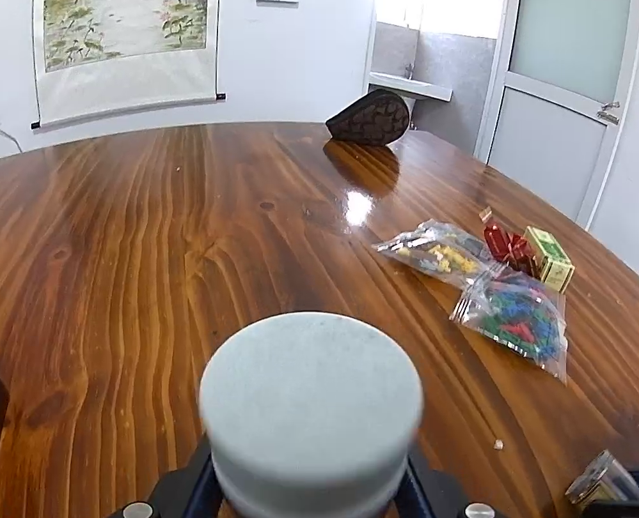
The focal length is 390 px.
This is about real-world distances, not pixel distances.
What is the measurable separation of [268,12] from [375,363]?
1.671 metres

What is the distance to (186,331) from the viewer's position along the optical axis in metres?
0.224

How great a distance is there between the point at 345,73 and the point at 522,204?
134.1 centimetres

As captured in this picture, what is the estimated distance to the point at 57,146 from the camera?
0.618 metres

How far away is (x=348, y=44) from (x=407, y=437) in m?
1.791

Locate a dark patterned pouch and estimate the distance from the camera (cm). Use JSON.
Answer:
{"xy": [370, 118], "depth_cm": 61.4}

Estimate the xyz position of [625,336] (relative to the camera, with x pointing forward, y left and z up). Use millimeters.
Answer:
(275, -280, -55)

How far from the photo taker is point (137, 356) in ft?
0.660

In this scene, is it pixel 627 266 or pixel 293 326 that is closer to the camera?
pixel 293 326

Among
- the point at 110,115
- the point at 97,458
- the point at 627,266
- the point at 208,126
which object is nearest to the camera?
the point at 97,458

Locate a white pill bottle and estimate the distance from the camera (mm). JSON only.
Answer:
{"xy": [309, 430], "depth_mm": 70}

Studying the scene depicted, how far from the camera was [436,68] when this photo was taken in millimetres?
2387

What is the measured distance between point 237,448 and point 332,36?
1768 mm

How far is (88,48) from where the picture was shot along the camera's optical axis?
116.6 centimetres

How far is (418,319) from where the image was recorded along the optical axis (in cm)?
25.7

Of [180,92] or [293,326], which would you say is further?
[180,92]

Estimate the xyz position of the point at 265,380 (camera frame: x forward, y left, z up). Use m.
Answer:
(0.080, 0.011, -0.026)

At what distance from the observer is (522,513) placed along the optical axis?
0.139 meters

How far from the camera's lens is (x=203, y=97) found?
4.789 feet
